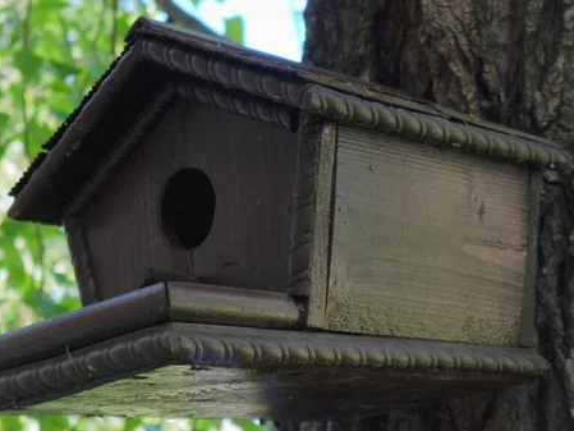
The wooden birdhouse is roughly 8 in across.
Measured along its longest side, the birdhouse roof is about 11 in.
At full length, the wooden birdhouse measures close to 11 in.
Width-wise, the wooden side panel at x=427, y=242 comes in at 6 in.
The camera is separated from the birdhouse roof by 35 in.
